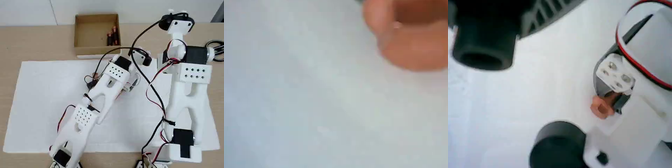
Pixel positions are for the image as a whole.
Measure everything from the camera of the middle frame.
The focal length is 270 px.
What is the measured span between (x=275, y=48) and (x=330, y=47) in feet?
0.086

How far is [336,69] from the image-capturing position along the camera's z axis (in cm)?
13.0

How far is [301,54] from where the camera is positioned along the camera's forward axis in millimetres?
129

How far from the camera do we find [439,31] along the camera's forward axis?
7.0 centimetres

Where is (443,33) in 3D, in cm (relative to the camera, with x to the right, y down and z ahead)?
(2.9, -1.4, 7.0)

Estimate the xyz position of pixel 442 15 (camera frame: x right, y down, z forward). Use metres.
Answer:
(0.028, -0.018, 0.069)

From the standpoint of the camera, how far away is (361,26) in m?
0.119

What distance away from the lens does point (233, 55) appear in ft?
0.439

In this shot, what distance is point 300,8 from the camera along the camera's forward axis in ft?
0.388

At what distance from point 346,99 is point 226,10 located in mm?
70

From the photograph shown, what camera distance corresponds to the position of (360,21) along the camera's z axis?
118 millimetres

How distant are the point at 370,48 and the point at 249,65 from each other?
0.060 metres

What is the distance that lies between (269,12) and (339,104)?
5.6 centimetres

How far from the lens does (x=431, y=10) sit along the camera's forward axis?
69 millimetres

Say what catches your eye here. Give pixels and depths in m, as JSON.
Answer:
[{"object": "orange bolt", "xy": [422, 27], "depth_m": 0.069}]
